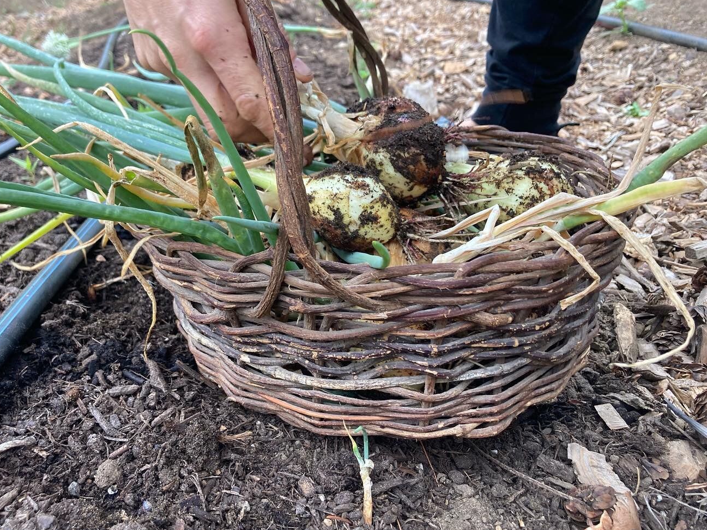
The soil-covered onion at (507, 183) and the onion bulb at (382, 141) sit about 8.6 cm from each other.
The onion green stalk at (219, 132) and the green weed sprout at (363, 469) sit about 20.0 cm from each other.
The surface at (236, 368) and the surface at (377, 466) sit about 9.9 cm from each other.
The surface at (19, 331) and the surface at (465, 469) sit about 31.2 cm from each other.
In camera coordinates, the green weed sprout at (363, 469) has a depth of 34.8 cm.
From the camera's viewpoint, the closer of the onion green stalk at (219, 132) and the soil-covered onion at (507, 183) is the onion green stalk.
